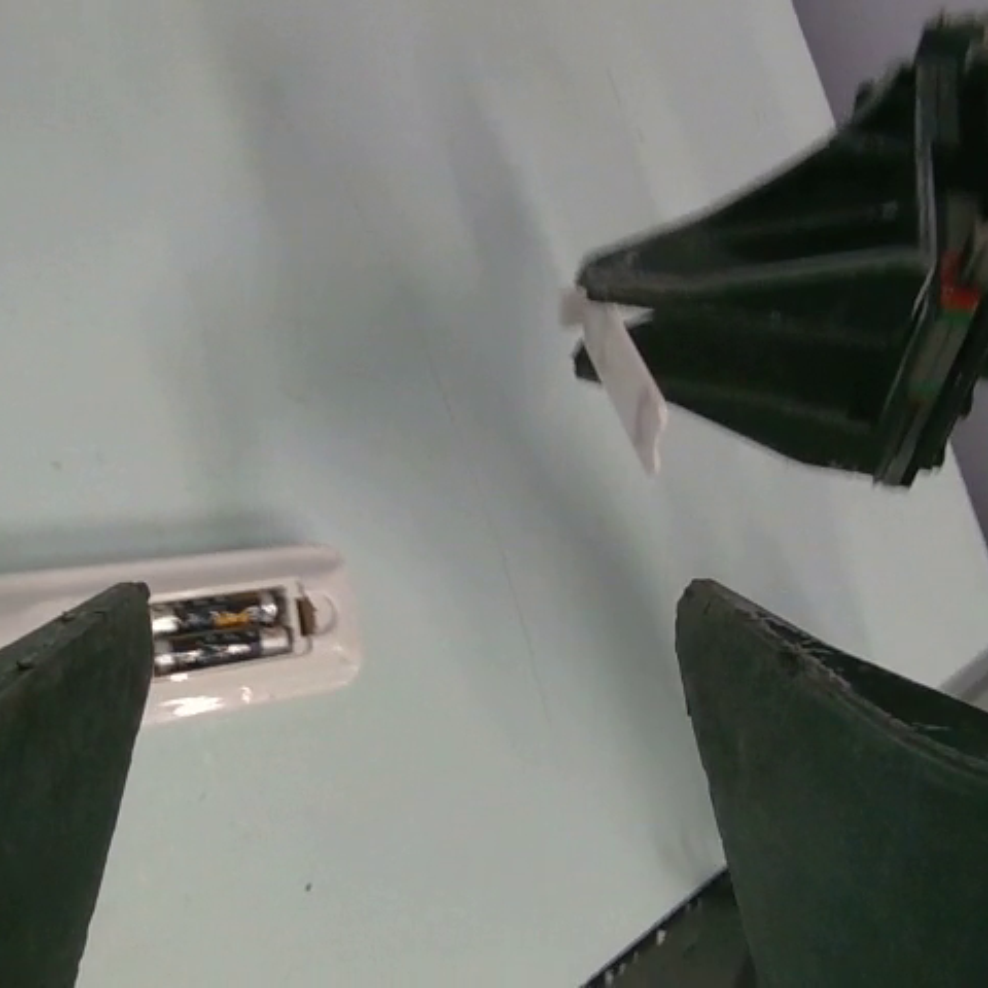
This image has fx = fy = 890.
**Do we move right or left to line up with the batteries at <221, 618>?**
Left

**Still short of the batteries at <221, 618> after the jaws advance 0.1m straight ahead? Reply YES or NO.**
NO

